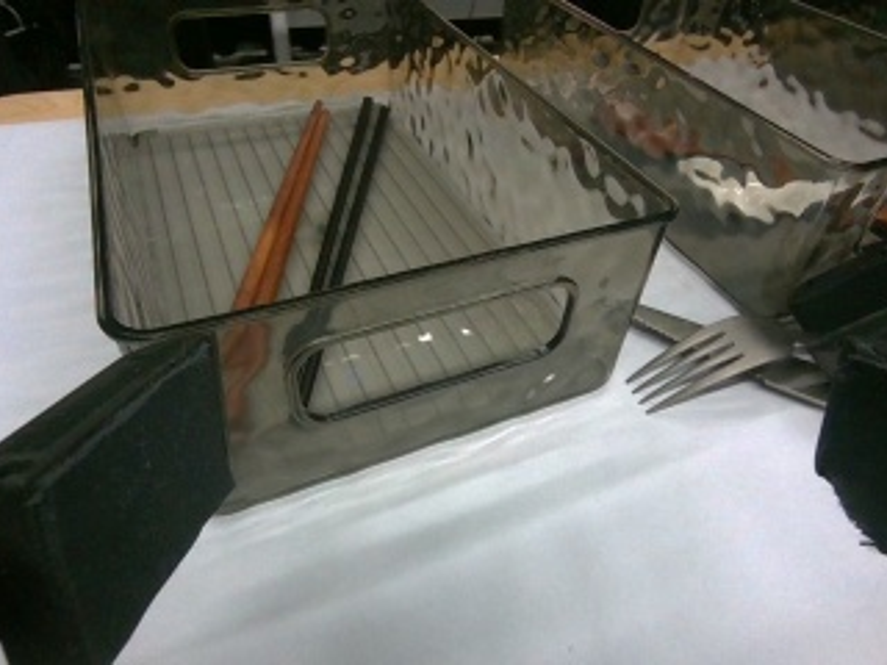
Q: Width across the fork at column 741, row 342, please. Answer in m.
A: Something like 0.021 m.
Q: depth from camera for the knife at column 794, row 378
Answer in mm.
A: Its depth is about 231 mm.
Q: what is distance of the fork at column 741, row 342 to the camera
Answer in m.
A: 0.223 m, roughly.
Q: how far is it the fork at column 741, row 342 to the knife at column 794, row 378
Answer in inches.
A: Close to 1.1 in.
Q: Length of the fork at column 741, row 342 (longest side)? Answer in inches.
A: Roughly 2.4 in at its longest.
